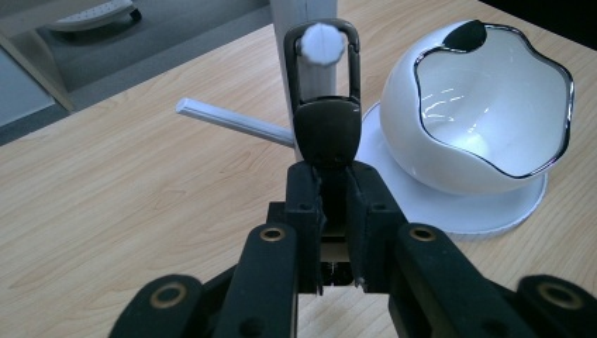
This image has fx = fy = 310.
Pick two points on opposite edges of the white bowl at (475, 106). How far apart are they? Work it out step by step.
Actual size: about 13.3 cm
Opposite edges: (382, 97), (569, 120)
Size in pixels = sqrt((569 - 382)^2 + (120 - 97)^2) = 188 px
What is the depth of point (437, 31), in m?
0.219
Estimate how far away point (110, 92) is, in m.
1.314
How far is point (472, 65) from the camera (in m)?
0.256
